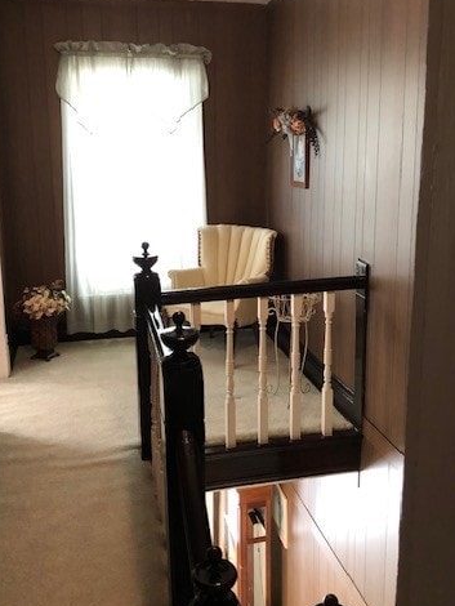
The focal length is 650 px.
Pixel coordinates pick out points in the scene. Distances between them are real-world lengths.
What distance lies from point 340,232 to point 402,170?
84cm

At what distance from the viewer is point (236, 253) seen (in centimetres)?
506

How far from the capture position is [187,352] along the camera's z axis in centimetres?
205

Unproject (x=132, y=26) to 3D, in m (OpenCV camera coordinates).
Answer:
(-0.70, -2.04, 4.81)

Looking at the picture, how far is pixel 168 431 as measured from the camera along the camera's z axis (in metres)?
2.01

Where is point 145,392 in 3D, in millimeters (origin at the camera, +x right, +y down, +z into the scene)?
(-407, 442, 3256)

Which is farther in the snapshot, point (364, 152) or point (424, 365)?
point (364, 152)

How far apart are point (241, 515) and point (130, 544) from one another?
3405mm

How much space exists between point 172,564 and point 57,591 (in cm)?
54

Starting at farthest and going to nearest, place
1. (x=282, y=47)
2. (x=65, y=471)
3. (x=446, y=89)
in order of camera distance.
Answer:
(x=282, y=47)
(x=65, y=471)
(x=446, y=89)

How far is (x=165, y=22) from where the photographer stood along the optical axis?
486 centimetres

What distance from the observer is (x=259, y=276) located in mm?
4591

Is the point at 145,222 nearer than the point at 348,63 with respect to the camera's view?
No

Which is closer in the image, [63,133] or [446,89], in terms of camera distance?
[446,89]

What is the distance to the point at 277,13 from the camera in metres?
4.76

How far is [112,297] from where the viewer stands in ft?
17.0

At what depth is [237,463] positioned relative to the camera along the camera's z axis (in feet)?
11.2

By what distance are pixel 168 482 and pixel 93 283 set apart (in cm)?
323

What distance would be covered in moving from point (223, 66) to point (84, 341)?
2406 mm

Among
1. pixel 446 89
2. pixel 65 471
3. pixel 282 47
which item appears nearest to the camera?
pixel 446 89

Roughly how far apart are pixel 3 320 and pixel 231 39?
2697 mm

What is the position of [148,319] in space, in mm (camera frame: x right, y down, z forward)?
(-356, 73, 2980)

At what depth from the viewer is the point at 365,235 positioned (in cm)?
345
